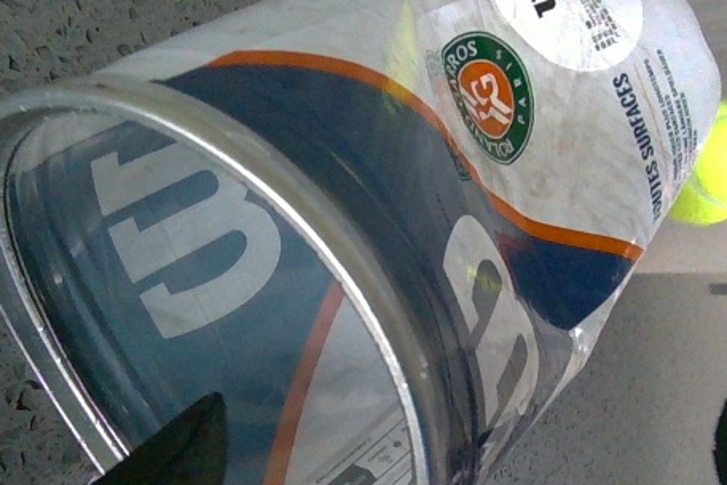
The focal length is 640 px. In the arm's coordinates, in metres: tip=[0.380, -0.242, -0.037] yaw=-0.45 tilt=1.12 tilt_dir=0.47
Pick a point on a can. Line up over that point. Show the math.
Can: at (359, 208)
Going straight down, the gripper lands at: (303, 427)
Gap right in the picture ≈ -0.037 m, ignoring height (the point only appears right of the landing spot because of the viewpoint)
Gap up in the picture ≈ 0.022 m
Picture right, in the arm's axes = (cos(yaw), sin(yaw)) = (cos(-0.45), sin(-0.45)) = (0.900, -0.435)
Picture up, in the arm's axes = (-sin(yaw), cos(yaw)) = (0.435, 0.900)
Move = gap right × picture right + gap up × picture up = -0.037 × (0.900, -0.435) + 0.022 × (0.435, 0.900) = (-0.024, 0.036) m
Goal = tip + move = (0.380, -0.242) + (-0.024, 0.036) = (0.356, -0.206) m
Length of the move = √((-0.024)² + 0.036²) = 0.043 m
Lined up before moving (within 0.02 m)? 0.043 ≥ 0.02, so no
